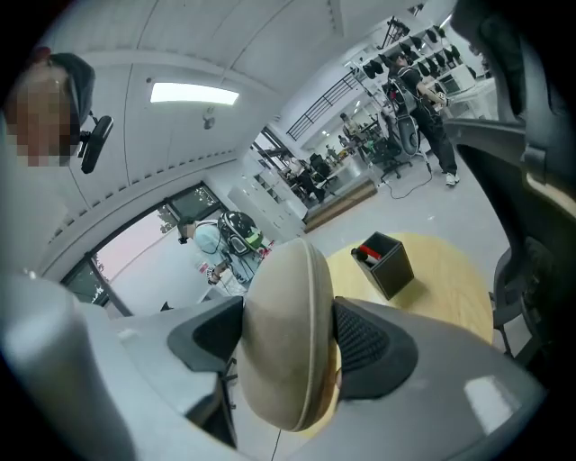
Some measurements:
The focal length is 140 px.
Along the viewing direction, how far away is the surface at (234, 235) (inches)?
41.2 in

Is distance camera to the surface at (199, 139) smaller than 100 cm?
no

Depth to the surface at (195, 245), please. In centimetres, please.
210.1 cm

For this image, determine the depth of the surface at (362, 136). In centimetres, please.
250.0 cm

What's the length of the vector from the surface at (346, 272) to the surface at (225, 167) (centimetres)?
334.3 cm

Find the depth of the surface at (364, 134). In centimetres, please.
241.6 cm

